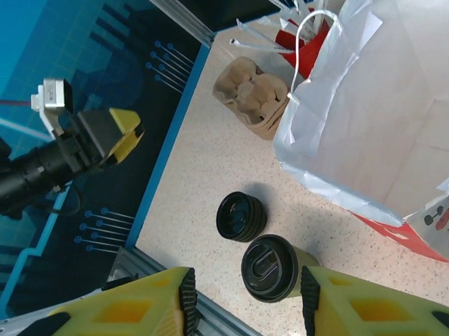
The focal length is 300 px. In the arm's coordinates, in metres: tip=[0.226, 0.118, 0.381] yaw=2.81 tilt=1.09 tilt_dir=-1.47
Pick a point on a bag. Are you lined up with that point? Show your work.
Bag: pixel (372, 136)
Spot straight below the gripper: (446, 310)
Gap right in the image ≈ -0.010 m
Gap up in the image ≈ 0.193 m
Image right, in the arm's axes = (cos(yaw), sin(yaw)) = (cos(2.81), sin(2.81)) = (-0.946, 0.326)
Image up, in the arm's axes = (-sin(yaw), cos(yaw)) = (-0.326, -0.946)
Move = gap right × image right + gap up × image up = -0.010 × (-0.946, 0.326) + 0.193 × (-0.326, -0.946) = (-0.053, -0.186) m
New position = tip + move = (0.226, 0.118) + (-0.053, -0.186) = (0.173, -0.068) m
Distance to move = √((-0.053)² + (-0.186)²) = 0.193 m
Lined up (within 0.02 m)? 0.193 ≥ 0.02, so no
